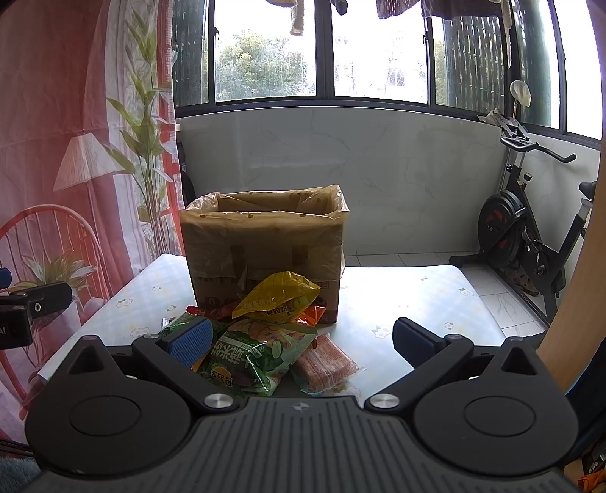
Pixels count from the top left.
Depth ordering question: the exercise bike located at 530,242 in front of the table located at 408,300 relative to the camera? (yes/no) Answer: no
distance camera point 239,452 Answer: 4.1 cm
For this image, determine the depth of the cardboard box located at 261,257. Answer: 49.5 cm
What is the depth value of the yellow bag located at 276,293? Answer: 40.4 cm
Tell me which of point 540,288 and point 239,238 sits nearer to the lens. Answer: point 239,238
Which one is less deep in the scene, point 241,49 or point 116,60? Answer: point 116,60
